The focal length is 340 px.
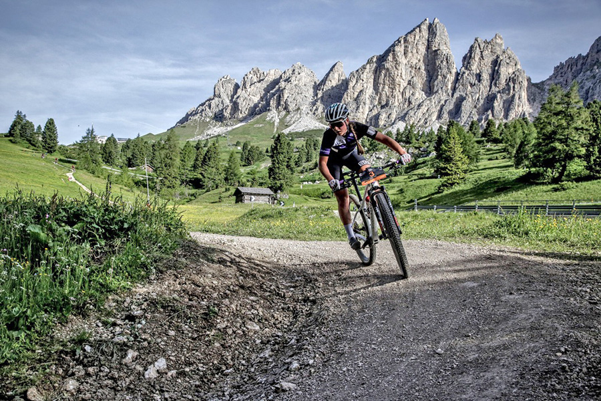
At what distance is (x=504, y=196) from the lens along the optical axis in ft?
174

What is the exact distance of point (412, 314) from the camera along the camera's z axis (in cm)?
547

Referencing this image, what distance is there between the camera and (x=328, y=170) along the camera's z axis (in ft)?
27.1

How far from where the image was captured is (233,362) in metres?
4.79

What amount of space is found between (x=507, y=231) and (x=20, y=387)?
1453cm

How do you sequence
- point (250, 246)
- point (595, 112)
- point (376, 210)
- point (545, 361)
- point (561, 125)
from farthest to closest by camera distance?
point (595, 112) > point (561, 125) > point (250, 246) > point (376, 210) > point (545, 361)

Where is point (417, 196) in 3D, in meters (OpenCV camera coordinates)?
(25.79, -0.96, 76.06)

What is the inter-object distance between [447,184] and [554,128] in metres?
23.6

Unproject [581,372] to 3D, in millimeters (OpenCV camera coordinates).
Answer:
(2536, 1553, 3104)

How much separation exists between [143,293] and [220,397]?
7.49ft

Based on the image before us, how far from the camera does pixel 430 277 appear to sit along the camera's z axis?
7410 millimetres

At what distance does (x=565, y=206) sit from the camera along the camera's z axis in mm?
31891

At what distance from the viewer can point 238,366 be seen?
15.5 ft

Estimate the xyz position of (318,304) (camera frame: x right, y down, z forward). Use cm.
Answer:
(34, 202, 667)

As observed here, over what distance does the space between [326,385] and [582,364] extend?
251 cm

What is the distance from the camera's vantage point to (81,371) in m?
3.86

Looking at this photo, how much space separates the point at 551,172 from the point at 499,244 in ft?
172

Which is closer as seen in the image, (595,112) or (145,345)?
(145,345)

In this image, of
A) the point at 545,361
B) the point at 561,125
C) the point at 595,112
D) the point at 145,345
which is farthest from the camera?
the point at 595,112

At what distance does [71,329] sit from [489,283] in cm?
682

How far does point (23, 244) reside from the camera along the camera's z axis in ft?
18.4

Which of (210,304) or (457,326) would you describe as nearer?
(457,326)

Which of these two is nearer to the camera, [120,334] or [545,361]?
[545,361]
